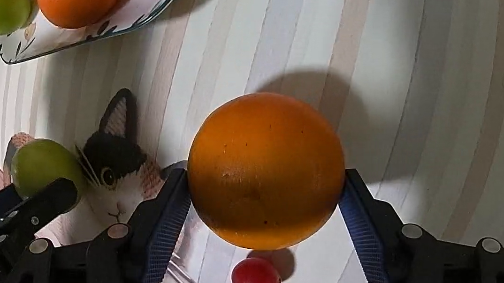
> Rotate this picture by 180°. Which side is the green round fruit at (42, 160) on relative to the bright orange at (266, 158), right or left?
right
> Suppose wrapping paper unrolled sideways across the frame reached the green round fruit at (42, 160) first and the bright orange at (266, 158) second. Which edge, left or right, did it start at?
left
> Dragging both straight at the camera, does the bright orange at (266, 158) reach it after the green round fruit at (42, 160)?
no
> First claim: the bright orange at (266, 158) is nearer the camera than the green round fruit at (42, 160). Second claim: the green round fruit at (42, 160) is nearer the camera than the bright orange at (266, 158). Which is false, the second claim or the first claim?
the second claim
